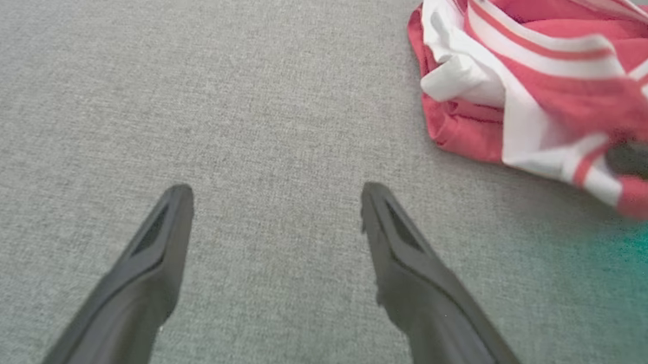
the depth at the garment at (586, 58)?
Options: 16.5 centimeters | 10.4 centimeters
16.5 centimeters

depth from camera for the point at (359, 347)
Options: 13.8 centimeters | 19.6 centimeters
13.8 centimeters

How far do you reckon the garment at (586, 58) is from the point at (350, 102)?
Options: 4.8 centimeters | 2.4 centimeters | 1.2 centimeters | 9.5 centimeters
9.5 centimeters

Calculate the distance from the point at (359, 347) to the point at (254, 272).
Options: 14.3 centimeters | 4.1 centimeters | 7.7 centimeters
4.1 centimeters

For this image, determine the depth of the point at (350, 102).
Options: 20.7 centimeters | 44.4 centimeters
20.7 centimeters

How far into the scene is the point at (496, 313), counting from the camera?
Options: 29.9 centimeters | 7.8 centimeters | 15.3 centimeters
15.3 centimeters

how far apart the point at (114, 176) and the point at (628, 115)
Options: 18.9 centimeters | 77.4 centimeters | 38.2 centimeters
18.9 centimeters

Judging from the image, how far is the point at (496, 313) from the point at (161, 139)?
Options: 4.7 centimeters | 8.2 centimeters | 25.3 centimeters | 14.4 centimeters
14.4 centimeters

